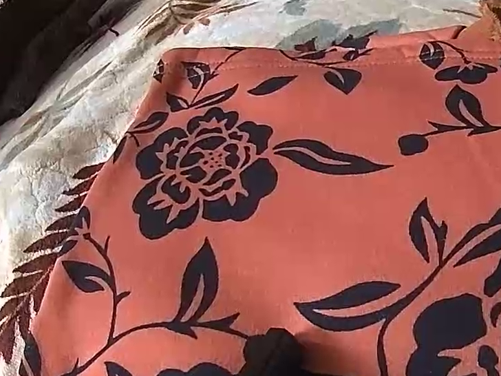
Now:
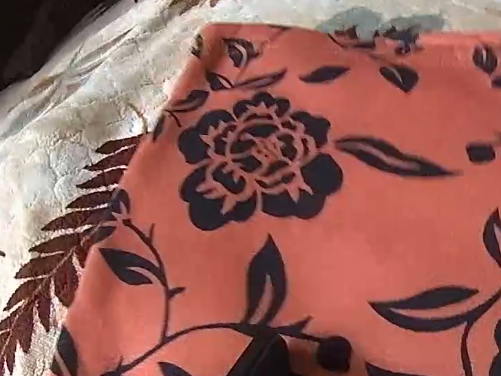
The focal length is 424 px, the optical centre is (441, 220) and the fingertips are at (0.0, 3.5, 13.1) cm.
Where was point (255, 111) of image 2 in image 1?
[206, 126]
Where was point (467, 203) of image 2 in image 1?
[396, 195]
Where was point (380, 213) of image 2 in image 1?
[309, 212]
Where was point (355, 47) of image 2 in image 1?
[304, 57]
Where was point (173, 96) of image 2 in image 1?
[135, 119]
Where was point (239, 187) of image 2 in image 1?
[184, 197]
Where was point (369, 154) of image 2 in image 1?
[304, 155]
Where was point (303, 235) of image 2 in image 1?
[236, 236]
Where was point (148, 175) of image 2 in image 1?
[108, 192]
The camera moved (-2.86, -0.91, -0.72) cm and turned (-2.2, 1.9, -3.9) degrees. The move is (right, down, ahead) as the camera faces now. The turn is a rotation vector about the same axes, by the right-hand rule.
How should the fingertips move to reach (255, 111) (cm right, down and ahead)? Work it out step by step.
Same point in image 1: (206, 126)
Lens distortion: too large to triangulate
Depth ≈ 17.5 cm
Right of the camera ≈ -8.5 cm
Down from the camera ≈ -4.9 cm
Offset = (right, down, depth) - fingertips = (-8.5, -4.9, 17.5) - (0.0, 3.5, 13.1) = (-8.5, -8.4, 4.4) cm
Would the fingertips close on that exact spot? no
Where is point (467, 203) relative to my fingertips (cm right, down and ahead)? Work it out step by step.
Same point in image 1: (396, 195)
Lens distortion: small
With the camera's turn undone = (396, 195) rotated by (2.2, -1.9, 3.9) degrees = (384, 175)
Shift in x = 384 - 467 = -83 px
Pixels from centre = 384 - 441 = -57 px
Depth = (focal length * move right - pixels from centre * move ahead) / shift = (424 * (-2.86) - (-57) * (-0.72)) / (-83) = (-1212.64 - 41.04) / (-83) = -1253.68 / (-83) = 15.1 cm
Right of the camera = (x - centre x) * depth / focal length = (467 - 441) * 15.1 / 424 = 0.9 cm
Down from the camera = (y - centre y) * depth / focal length = (203 - 220) * 15.1 / 424 = -0.6 cm
Offset = (right, down, depth) - fingertips = (0.9, -0.6, 15.1) - (0.0, 3.5, 13.1) = (0.9, -4.1, 2.0) cm
Would the fingertips close on that exact spot? no
